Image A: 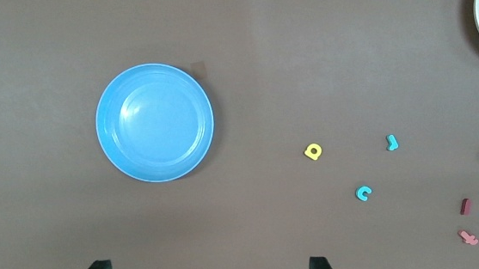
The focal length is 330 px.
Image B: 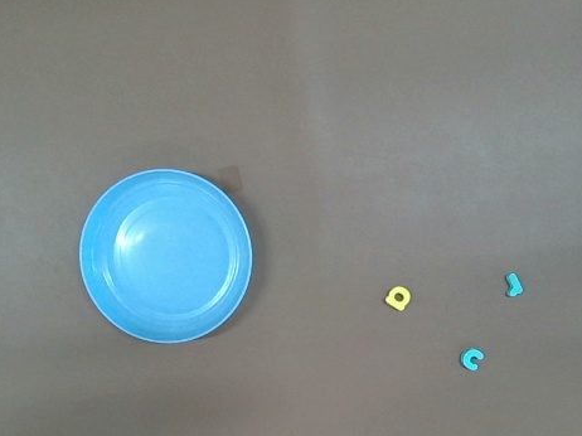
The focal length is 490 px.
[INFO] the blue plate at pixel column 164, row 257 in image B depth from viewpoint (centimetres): 58
